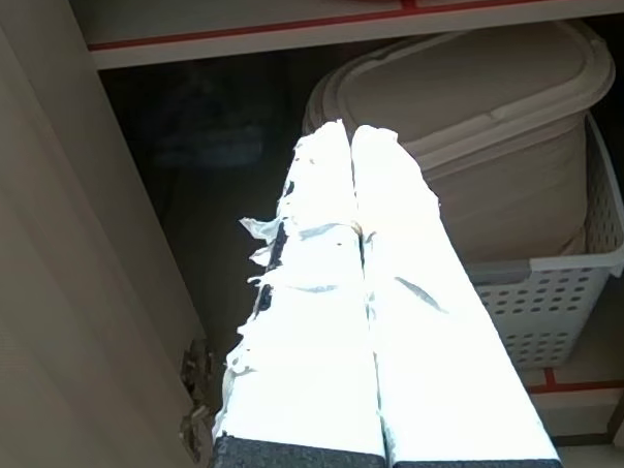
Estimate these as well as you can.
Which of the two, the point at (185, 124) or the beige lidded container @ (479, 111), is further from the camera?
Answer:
point at (185, 124)
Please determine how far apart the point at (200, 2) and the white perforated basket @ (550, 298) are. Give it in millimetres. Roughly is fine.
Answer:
389
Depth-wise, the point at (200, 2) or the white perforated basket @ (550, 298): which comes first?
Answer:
point at (200, 2)
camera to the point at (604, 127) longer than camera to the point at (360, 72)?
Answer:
yep
